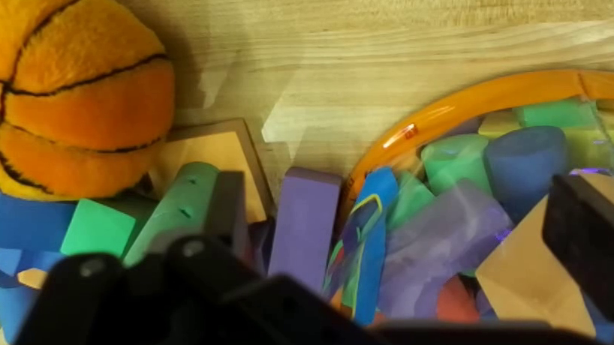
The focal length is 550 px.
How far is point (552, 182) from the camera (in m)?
0.158
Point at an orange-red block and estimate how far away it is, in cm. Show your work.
Location: (455, 300)
Endpoints: (437, 299), (474, 299)
Size in the image = 474 − 437 = 37 px
Actual size ≈ 1.9 cm
Distance = focal length × actual size ÷ size in the image = 550 × 1.9 ÷ 37 = 28.2 cm
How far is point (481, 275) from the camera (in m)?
0.247
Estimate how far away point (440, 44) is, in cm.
33.5
